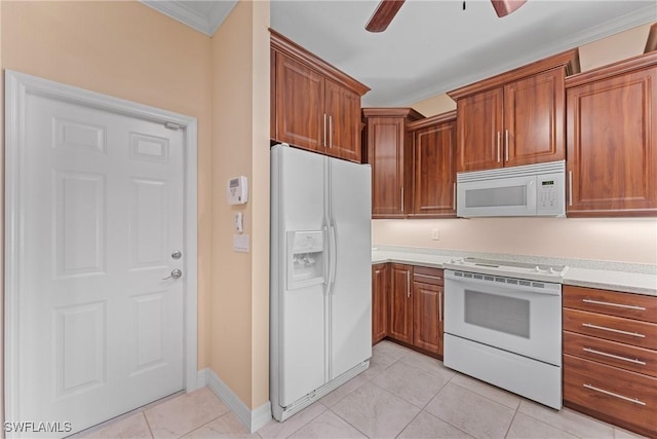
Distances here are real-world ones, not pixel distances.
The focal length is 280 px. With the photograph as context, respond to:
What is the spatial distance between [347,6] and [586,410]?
3310mm

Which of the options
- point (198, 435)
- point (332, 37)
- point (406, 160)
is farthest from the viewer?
point (406, 160)

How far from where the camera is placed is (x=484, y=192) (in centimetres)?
251

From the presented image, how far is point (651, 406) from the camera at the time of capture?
5.41ft

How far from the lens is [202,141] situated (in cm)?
220

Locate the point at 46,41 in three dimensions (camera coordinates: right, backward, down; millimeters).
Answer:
(-1633, -1603, -1029)

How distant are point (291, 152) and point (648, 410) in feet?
8.84

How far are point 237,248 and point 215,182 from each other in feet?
2.09

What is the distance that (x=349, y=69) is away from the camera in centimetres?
295

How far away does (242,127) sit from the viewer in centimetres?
186

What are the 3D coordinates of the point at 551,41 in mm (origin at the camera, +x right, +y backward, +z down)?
(1984, -2457, -1578)

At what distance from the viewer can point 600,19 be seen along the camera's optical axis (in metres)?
2.18

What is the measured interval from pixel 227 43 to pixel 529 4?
2253 millimetres

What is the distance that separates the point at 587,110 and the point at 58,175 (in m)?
3.63

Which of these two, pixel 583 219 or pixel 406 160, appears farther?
pixel 406 160

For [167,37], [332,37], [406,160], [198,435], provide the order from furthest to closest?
[406,160] → [332,37] → [167,37] → [198,435]

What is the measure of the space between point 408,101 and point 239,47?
238cm

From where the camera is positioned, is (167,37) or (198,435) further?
(167,37)

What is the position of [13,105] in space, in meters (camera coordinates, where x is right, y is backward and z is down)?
(-1.70, -1.50, -0.62)

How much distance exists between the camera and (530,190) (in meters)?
2.24

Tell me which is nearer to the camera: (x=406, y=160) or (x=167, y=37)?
(x=167, y=37)

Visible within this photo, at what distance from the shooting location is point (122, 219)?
188cm

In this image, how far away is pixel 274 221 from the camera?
187 cm
